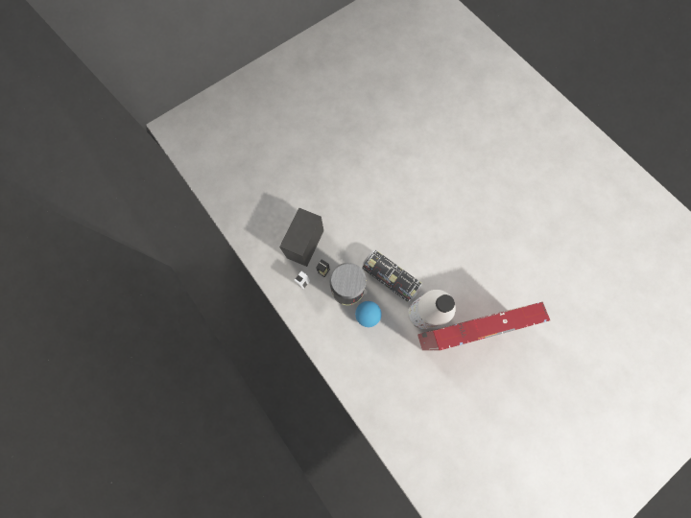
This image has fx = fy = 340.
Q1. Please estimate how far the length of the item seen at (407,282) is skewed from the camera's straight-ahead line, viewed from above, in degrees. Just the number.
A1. 52

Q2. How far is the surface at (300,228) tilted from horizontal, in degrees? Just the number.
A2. 0

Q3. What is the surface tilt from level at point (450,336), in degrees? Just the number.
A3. 0

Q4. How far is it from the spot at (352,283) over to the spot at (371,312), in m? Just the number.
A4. 0.08

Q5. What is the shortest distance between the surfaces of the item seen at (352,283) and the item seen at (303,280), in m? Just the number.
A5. 0.05

